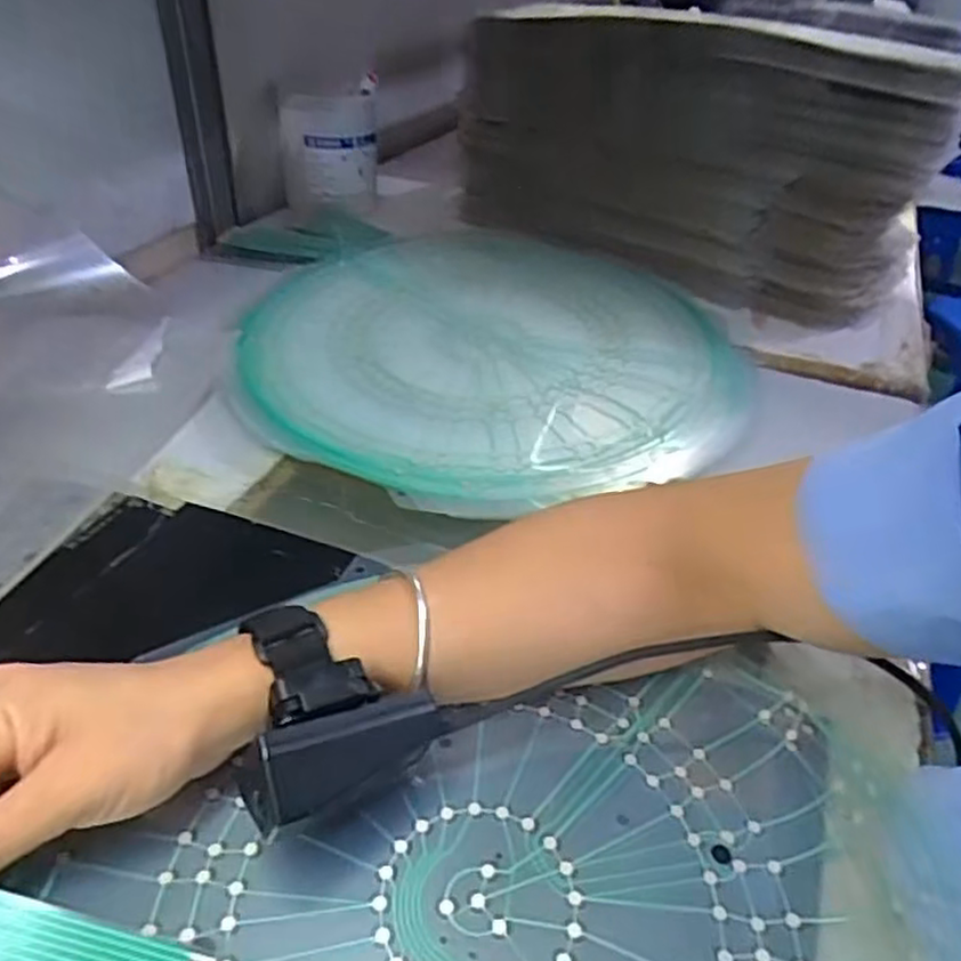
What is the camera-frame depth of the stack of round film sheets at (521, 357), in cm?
60.1
